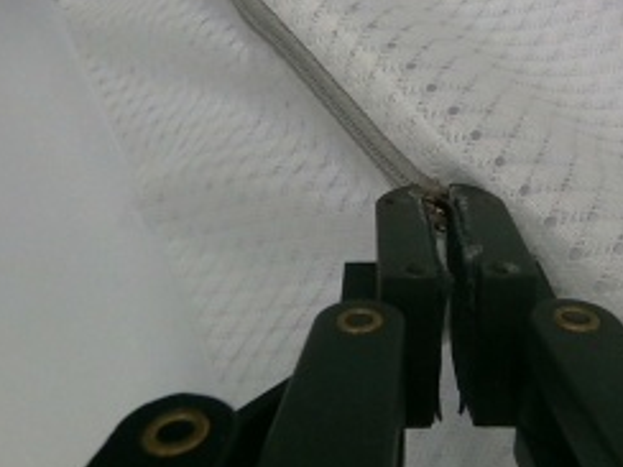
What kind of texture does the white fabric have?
A mesh with small holes

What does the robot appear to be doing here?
It seems to be working a zipper on a white mesh item.

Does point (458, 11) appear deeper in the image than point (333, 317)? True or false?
true

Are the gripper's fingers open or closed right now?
The gripper is closed or very nearly closed.

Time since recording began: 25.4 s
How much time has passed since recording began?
25.4 seconds have passed since recording began.

